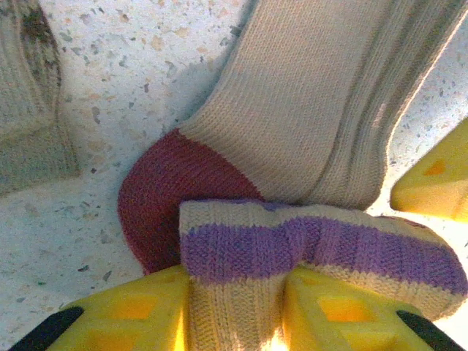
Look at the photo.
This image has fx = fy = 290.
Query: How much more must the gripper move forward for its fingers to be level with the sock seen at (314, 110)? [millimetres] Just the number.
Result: 44
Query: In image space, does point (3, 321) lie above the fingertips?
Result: no
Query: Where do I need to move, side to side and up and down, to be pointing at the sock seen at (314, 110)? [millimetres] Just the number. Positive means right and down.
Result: +30, -45
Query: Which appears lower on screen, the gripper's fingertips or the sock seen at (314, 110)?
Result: the gripper's fingertips
